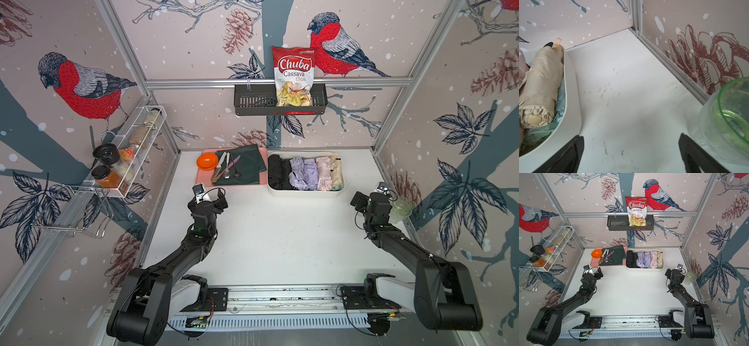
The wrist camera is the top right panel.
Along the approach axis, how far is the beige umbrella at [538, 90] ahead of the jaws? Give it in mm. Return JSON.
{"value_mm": 66}
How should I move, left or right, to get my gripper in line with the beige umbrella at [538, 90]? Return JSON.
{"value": "left"}
